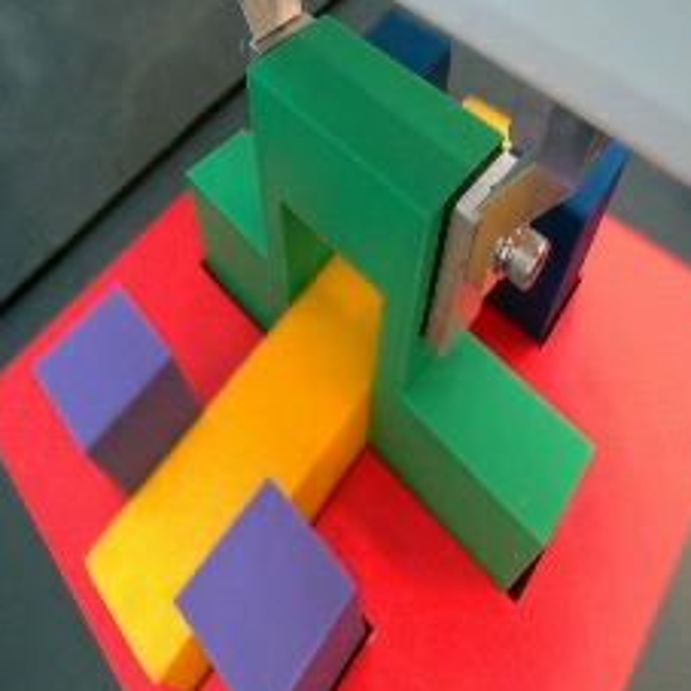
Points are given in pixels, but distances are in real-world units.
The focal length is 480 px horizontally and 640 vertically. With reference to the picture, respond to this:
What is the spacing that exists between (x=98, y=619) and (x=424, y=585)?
108 mm

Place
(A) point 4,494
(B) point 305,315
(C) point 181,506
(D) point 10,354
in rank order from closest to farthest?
1. (C) point 181,506
2. (B) point 305,315
3. (A) point 4,494
4. (D) point 10,354

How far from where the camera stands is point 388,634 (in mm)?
151

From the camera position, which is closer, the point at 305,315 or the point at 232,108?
the point at 305,315

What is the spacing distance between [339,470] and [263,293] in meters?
0.065

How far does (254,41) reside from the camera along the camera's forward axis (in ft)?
0.454

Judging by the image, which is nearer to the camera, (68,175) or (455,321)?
(455,321)

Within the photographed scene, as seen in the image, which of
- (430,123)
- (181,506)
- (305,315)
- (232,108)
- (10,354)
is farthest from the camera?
(232,108)

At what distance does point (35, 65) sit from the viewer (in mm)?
279

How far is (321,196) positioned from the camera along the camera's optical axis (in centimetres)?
13.2

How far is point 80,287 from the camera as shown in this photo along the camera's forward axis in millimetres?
286

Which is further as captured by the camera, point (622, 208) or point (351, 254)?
point (622, 208)

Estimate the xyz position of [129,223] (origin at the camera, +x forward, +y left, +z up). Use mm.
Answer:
(305, 141, 60)

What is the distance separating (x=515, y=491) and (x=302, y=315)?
80mm

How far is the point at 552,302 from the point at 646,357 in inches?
1.81

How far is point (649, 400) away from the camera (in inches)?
6.96

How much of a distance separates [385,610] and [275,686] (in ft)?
0.208

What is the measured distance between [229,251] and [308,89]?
0.089 m

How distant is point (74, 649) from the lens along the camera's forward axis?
0.204 metres

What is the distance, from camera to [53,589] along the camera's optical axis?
21.5cm

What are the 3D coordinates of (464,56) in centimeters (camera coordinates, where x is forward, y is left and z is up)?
(35.0, -8.8, 16.0)

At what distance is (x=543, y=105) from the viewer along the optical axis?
0.095 meters

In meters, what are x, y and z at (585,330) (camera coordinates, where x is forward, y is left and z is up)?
(0.190, -0.095, 0.005)
